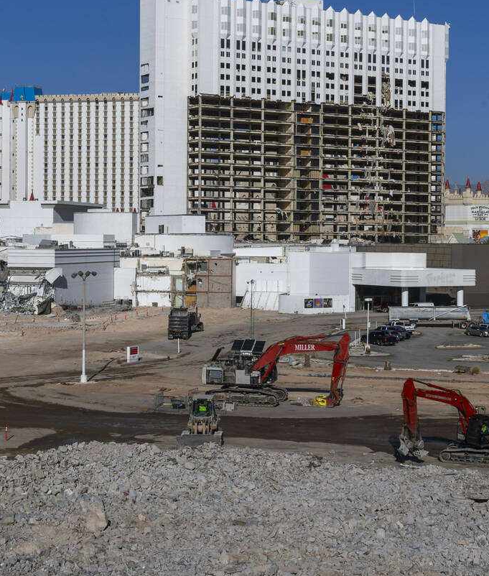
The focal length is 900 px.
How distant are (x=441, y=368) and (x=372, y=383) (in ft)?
31.8

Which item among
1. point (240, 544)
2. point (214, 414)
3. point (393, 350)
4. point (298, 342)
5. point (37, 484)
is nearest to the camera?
point (240, 544)

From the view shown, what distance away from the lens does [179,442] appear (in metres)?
37.9

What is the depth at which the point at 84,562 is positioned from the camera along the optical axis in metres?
24.8

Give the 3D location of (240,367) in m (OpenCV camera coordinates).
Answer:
(-0.25, 4.60, 52.08)

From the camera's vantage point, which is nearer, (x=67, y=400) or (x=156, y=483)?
(x=156, y=483)

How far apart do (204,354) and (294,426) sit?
29.5 m

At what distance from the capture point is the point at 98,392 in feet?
185

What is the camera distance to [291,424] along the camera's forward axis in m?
45.5

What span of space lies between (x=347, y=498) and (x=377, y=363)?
130ft

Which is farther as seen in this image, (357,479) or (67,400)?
(67,400)

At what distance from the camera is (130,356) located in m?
68.9

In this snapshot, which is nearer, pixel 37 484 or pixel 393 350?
pixel 37 484

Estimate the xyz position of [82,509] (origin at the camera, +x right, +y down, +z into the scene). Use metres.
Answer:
(-5.13, 7.01, 28.46)

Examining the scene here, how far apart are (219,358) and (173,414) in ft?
34.1

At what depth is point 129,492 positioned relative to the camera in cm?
3024

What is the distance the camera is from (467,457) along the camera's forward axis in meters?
37.3

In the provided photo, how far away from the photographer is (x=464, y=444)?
3947 cm

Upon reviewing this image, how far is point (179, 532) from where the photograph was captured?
27214 millimetres

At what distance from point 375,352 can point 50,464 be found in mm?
44863

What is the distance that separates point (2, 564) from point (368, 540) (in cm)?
1028

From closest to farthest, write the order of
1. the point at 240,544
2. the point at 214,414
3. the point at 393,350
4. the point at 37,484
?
the point at 240,544, the point at 37,484, the point at 214,414, the point at 393,350

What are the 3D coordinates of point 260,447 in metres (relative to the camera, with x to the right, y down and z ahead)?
(0.70, 7.12, 39.96)
